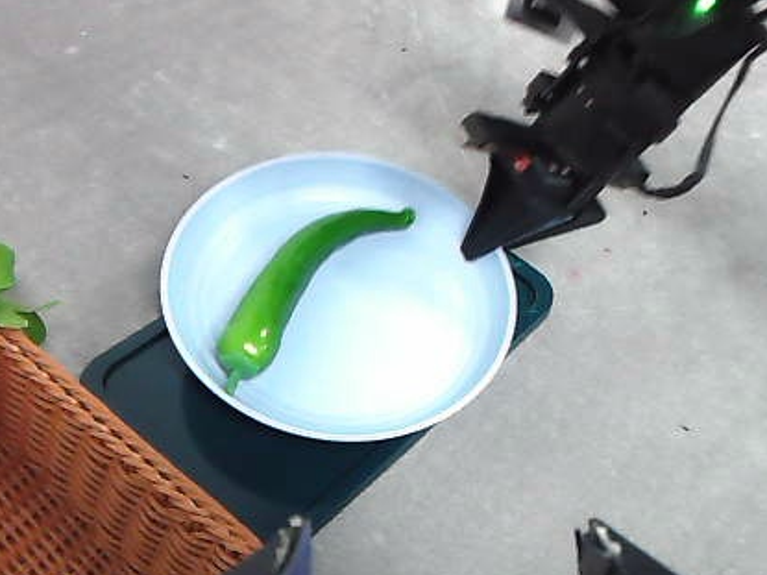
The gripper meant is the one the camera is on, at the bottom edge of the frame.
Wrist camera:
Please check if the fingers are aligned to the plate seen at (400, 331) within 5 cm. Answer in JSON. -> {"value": false}
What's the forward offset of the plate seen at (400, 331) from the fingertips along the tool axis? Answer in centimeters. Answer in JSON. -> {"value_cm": 38.4}
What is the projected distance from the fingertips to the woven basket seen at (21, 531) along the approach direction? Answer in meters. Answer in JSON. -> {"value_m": 0.247}
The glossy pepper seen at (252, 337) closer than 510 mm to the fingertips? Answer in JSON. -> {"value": true}
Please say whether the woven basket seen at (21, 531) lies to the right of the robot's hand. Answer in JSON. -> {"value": false}
